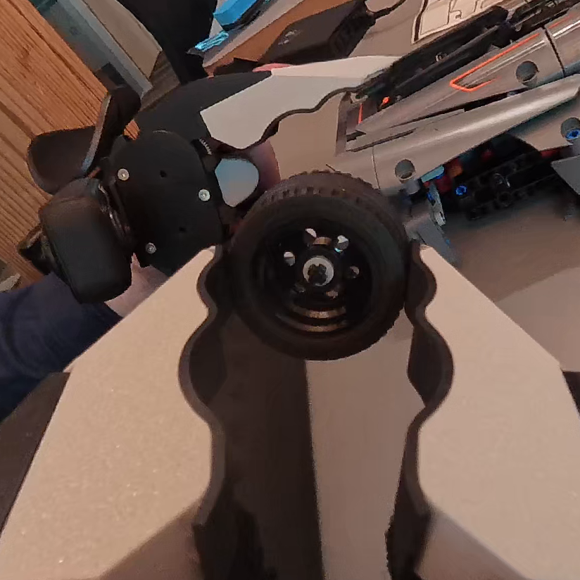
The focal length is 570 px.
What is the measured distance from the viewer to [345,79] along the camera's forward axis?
0.895ft

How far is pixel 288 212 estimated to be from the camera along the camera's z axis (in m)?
0.13

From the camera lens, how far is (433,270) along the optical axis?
117 millimetres

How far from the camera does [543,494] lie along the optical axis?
0.07 m

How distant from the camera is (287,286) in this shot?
0.454 feet

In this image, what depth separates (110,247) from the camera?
22.8 cm

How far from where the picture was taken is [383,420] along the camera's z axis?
0.24 meters

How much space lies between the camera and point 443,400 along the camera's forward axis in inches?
3.36
